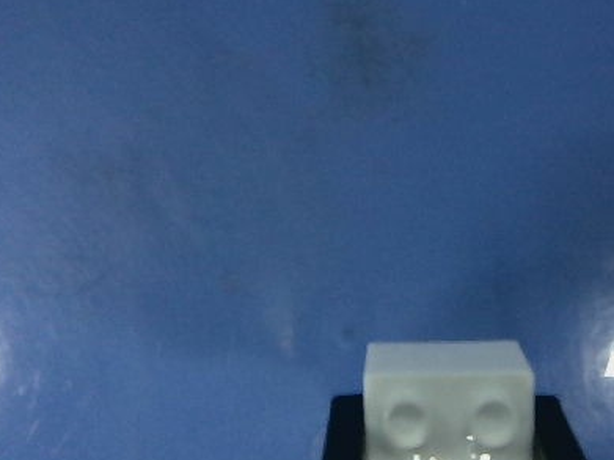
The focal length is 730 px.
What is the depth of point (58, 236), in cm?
17.4
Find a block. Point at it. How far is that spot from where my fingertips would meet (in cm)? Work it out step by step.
Where the fingertips would meet: at (451, 433), depth ≈ 16.0 cm
Block: at (448, 405), depth ≈ 12.9 cm
Forward = object depth - fingertip depth = 12.9 - 16.0 = -3.1 cm
Right of the fingertips ≈ -0.3 cm
Down from the fingertips ≈ -1.6 cm
Distance = √(forward² + right² + down²) = √((-3.1)² + (-0.3)² + (-1.6)²) = 3.5 cm
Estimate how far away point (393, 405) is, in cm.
12.9
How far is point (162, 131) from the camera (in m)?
0.170
